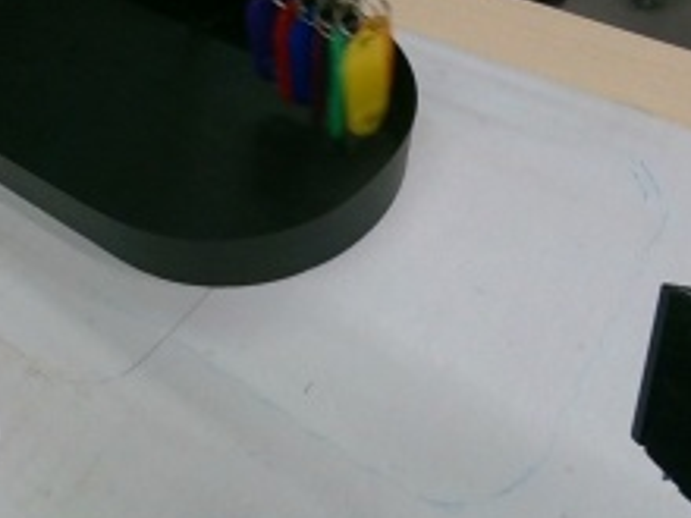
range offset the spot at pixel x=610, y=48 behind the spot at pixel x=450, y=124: 0.065 m
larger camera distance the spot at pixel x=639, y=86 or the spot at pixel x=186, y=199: The spot at pixel x=639, y=86
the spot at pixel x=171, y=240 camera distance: 0.240 m
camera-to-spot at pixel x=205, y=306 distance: 0.258 m
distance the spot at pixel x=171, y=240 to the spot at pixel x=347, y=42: 0.104 m
